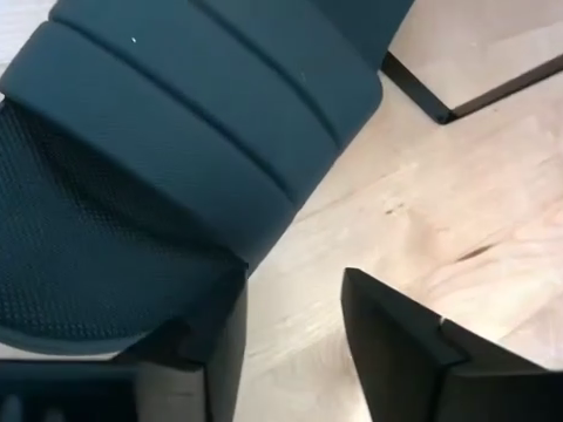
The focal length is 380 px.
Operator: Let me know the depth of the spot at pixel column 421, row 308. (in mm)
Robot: The depth is 76 millimetres.
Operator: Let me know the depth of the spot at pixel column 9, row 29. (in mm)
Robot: The depth is 126 millimetres.
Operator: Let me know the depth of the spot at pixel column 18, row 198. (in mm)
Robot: The depth is 94 millimetres.
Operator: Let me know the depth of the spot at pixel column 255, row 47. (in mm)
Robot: The depth is 98 millimetres.
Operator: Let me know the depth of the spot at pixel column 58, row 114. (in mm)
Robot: The depth is 86 millimetres.
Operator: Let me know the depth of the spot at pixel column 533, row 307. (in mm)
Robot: The depth is 221 millimetres.
